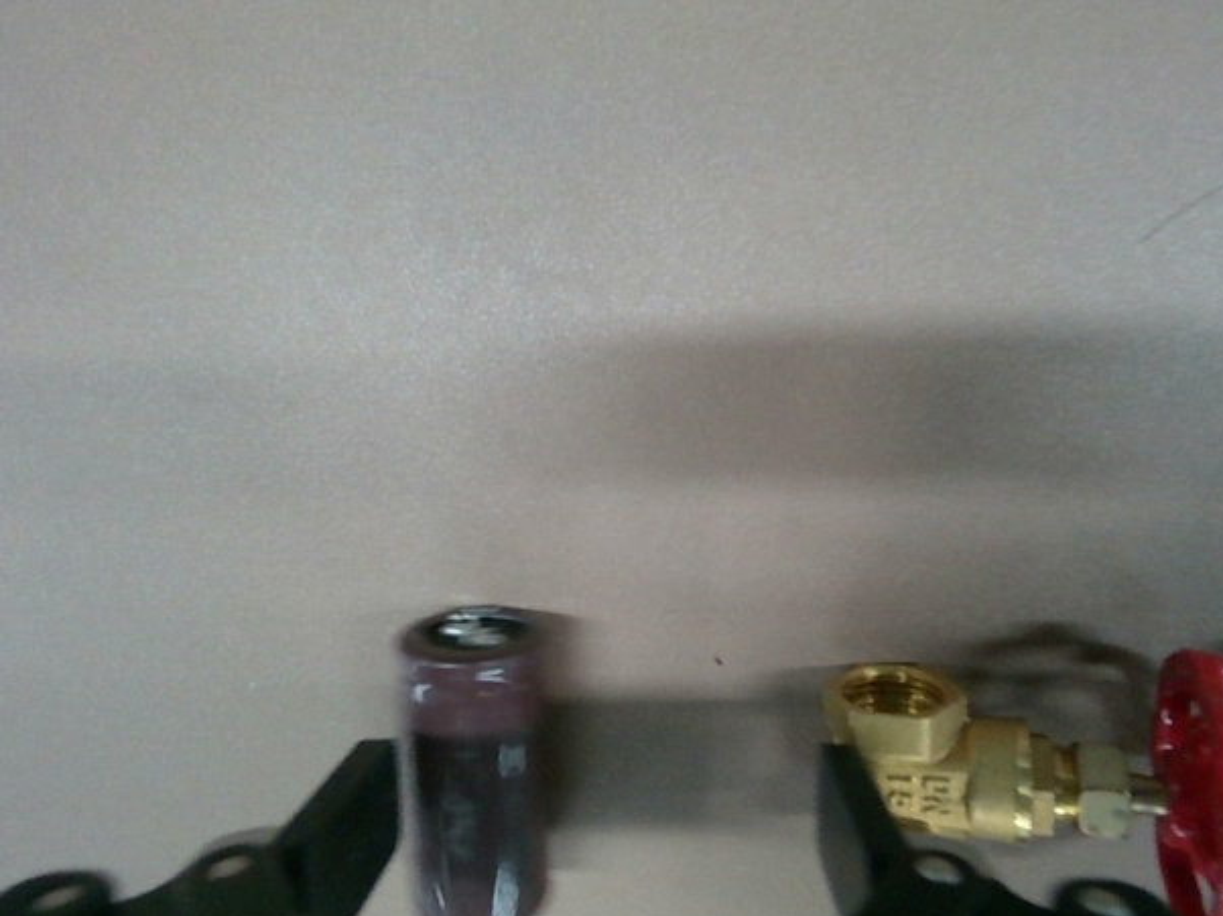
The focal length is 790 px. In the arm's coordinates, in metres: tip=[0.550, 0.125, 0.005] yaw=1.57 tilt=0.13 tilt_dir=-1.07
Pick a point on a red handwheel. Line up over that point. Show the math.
Red handwheel: at (1221, 752)
Going straight down, the gripper lands at: (616, 765)
Gap right in the picture ≈ 0.102 m
Gap up in the picture ≈ 0.027 m
Picture right, in the arm's axes = (cos(yaw), sin(yaw)) = (cos(1.57), sin(1.57)) = (0.001, 1.000)
Picture up, in the arm's axes = (-sin(yaw), cos(yaw)) = (-1.000, 0.001)
Move = gap right × picture right + gap up × picture up = 0.102 × (0.001, 1.000) + 0.027 × (-1.000, 0.001) = (-0.027, 0.102) m
Target = tip + move = (0.550, 0.125) + (-0.027, 0.102) = (0.523, 0.227) m
Distance to move = √((-0.027)² + 0.102²) = 0.106 m
Lined up already (within 0.02 m)? 0.106 ≥ 0.02, so no
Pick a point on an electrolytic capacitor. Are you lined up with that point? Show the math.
Electrolytic capacitor: at (472, 659)
Going straight down, the gripper lands at: (616, 765)
Gap right in the picture ≈ -0.022 m
Gap up in the picture ≈ 0.033 m
Picture right, in the arm's axes = (cos(yaw), sin(yaw)) = (cos(1.57), sin(1.57)) = (0.001, 1.000)
Picture up, in the arm's axes = (-sin(yaw), cos(yaw)) = (-1.000, 0.001)
Move = gap right × picture right + gap up × picture up = -0.022 × (0.001, 1.000) + 0.033 × (-1.000, 0.001) = (-0.033, -0.022) m
Target = tip + move = (0.550, 0.125) + (-0.033, -0.022) = (0.517, 0.103) m
Distance to move = √((-0.033)² + (-0.022)²) = 0.040 m
Lined up (within 0.02 m)? 0.040 ≥ 0.02, so no
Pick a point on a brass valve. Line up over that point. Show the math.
Brass valve: at (955, 772)
Going straight down, the gripper lands at: (616, 765)
Gap right in the picture ≈ 0.067 m
Gap up in the picture ≈ 0.014 m
Picture right, in the arm's axes = (cos(yaw), sin(yaw)) = (cos(1.57), sin(1.57)) = (0.001, 1.000)
Picture up, in the arm's axes = (-sin(yaw), cos(yaw)) = (-1.000, 0.001)
Move = gap right × picture right + gap up × picture up = 0.067 × (0.001, 1.000) + 0.014 × (-1.000, 0.001) = (-0.014, 0.067) m
Target = tip + move = (0.550, 0.125) + (-0.014, 0.067) = (0.536, 0.192) m
Distance to move = √((-0.014)² + 0.067²) = 0.068 m
Lined up already (within 0.02 m)? 0.068 ≥ 0.02, so no
